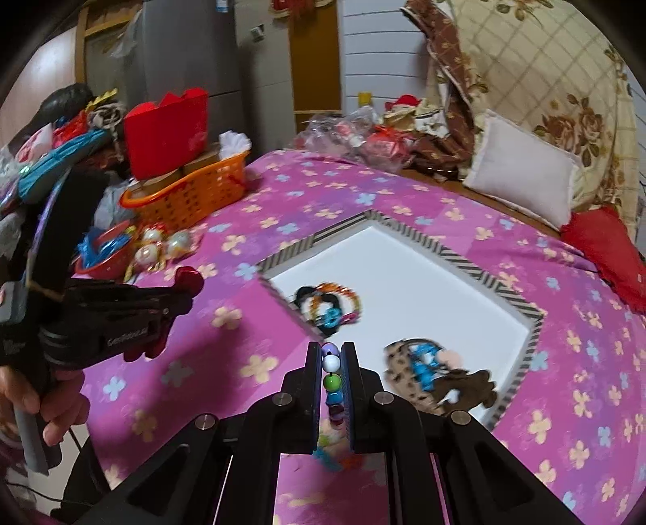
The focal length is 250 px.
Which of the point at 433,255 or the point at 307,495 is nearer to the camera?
the point at 307,495

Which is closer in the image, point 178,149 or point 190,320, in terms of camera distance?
point 190,320

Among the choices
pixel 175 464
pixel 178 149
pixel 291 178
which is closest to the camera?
pixel 175 464

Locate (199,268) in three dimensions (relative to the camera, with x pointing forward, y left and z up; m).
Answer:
(0.386, 0.215, 0.032)

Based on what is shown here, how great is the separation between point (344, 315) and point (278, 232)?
22.8cm

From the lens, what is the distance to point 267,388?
238mm

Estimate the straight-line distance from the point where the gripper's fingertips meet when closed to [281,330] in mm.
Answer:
171

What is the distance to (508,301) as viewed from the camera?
0.897ft

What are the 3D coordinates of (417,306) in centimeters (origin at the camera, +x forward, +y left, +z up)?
(30.3, -11.9, -2.5)

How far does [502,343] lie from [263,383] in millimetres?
290

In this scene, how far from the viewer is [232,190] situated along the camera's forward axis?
54.0 centimetres

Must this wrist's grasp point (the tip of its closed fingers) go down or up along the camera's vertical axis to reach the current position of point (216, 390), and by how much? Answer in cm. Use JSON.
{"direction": "down", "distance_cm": 7.6}

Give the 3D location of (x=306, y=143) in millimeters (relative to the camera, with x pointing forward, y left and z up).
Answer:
(782, 66, 513)

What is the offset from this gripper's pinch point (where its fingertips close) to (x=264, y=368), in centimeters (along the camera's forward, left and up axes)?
(12.6, 6.7, -5.3)

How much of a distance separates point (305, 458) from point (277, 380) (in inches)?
3.46

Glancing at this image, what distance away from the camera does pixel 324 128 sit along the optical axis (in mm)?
776

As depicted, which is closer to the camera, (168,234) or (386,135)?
(168,234)

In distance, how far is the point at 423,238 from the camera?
14.02 inches

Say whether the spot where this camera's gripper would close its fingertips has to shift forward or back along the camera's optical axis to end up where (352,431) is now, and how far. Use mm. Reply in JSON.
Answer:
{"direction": "back", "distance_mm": 60}

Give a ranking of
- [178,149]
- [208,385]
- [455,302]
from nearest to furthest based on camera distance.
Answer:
[208,385]
[455,302]
[178,149]

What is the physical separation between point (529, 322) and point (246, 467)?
1.180 ft

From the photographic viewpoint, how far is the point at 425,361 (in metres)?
0.237

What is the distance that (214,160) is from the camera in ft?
1.536

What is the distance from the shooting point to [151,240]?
39.4 centimetres

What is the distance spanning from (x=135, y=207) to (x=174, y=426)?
41.5 cm

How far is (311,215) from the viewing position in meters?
0.487

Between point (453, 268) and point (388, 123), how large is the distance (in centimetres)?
79.6
